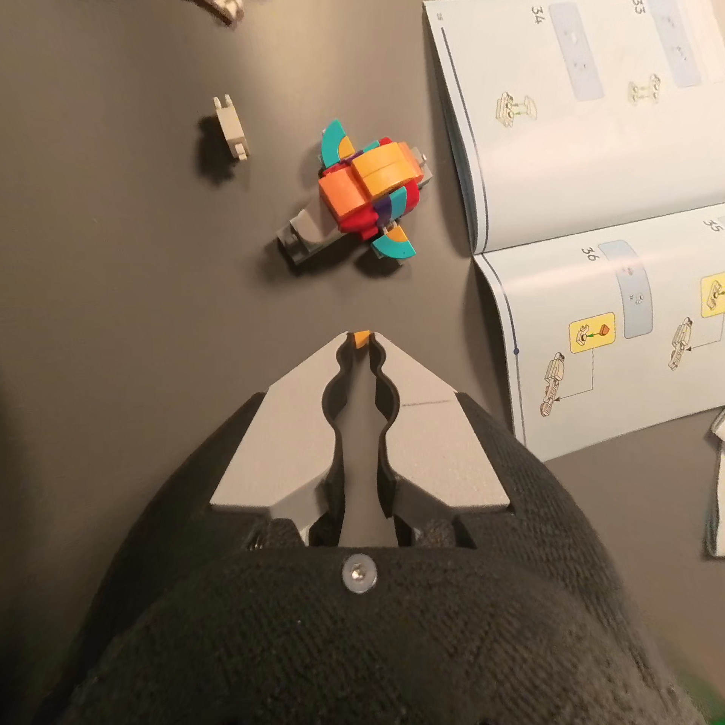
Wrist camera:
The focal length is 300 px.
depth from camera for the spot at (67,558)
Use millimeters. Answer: Roughly 139mm.
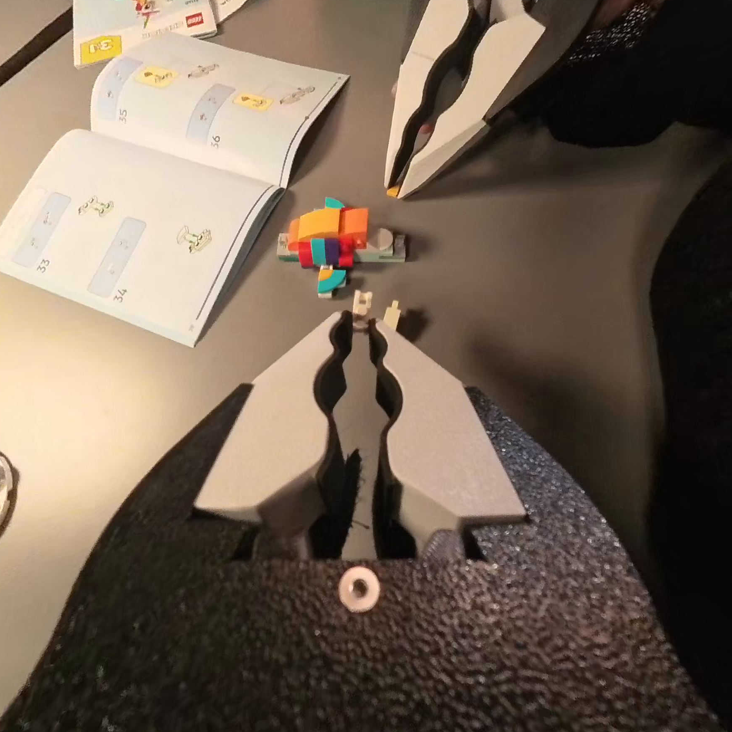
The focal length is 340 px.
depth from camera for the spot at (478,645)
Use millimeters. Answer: Roughly 46mm.
